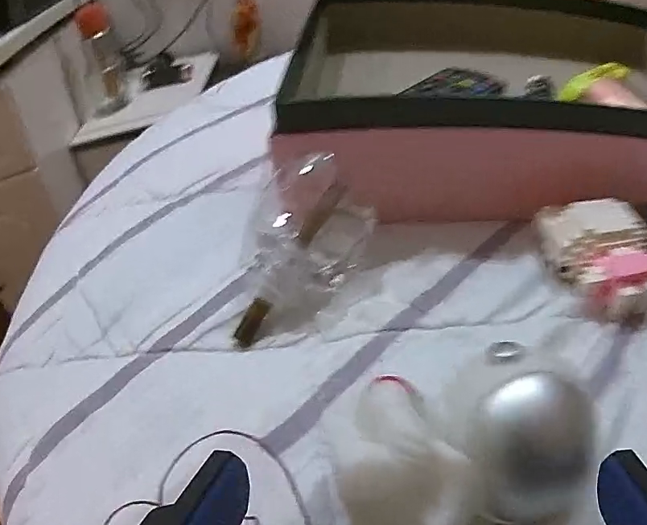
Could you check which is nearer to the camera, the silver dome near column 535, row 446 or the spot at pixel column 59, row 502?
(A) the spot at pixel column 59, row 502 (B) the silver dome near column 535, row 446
(B) the silver dome near column 535, row 446
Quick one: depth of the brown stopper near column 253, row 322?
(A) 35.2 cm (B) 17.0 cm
(B) 17.0 cm
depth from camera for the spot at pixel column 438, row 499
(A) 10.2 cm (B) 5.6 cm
(A) 10.2 cm
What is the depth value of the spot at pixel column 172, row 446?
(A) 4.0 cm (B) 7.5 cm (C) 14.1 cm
(C) 14.1 cm
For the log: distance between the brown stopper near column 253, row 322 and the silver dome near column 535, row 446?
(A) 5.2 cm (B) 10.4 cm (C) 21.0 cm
(B) 10.4 cm
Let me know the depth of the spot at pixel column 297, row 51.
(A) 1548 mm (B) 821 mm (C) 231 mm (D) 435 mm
(C) 231 mm
